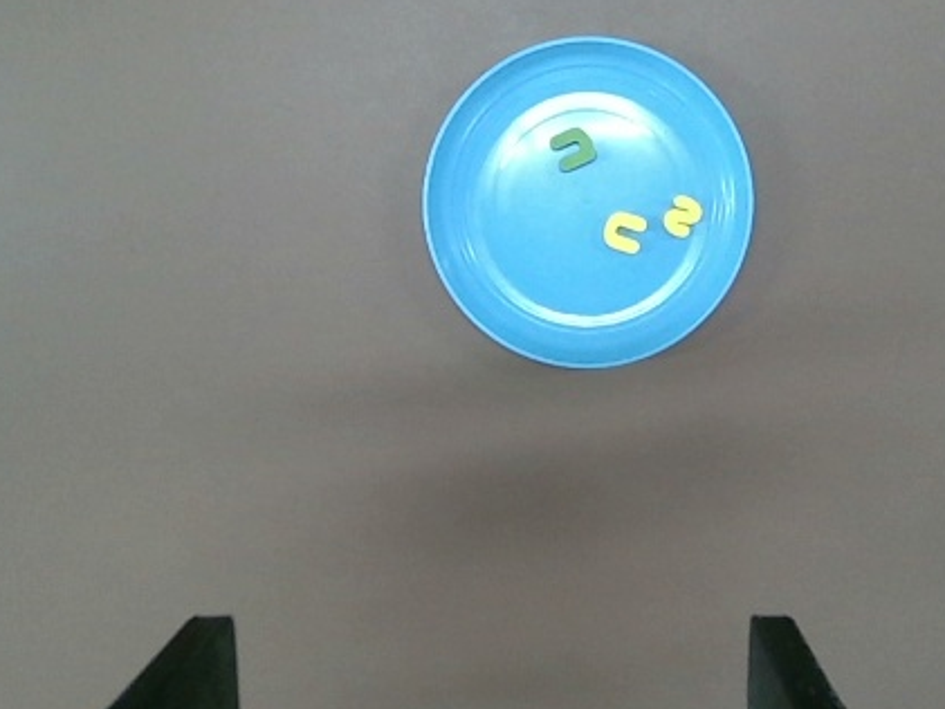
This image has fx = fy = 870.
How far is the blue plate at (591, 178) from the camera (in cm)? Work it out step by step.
Physical size ≈ 19.7 cm
Opposite edges: (423, 203), (753, 203)
Size in pixels = 753 − 423 = 330 px
Distance from the camera = focal length × physical size ÷ size in pixels = 870 × 19.7 ÷ 330 = 51.9 cm
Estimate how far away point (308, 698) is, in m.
0.594
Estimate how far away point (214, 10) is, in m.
0.529
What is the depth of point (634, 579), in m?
0.579
